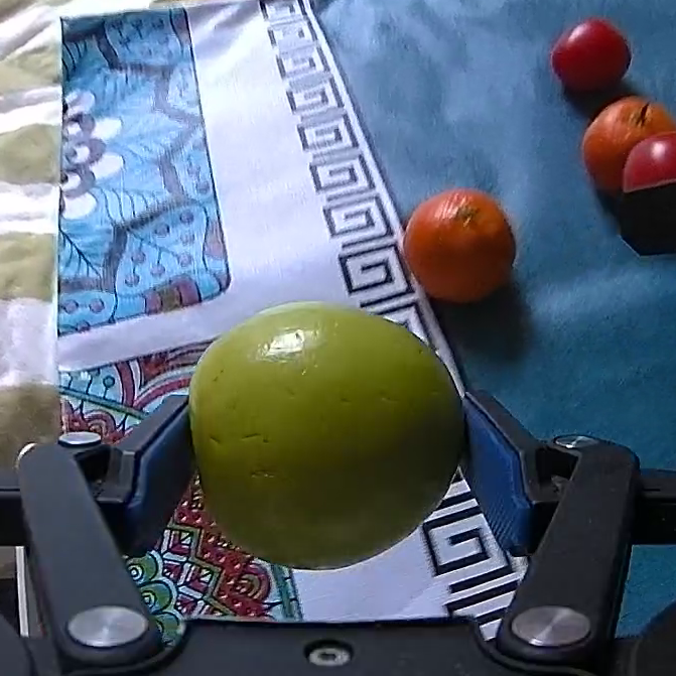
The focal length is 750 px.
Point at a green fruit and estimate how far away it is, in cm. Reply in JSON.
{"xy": [328, 421], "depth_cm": 11.8}
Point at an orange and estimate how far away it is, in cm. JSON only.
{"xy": [456, 235], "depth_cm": 23.0}
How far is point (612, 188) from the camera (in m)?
0.257
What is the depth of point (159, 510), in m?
0.109
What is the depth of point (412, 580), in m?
0.189
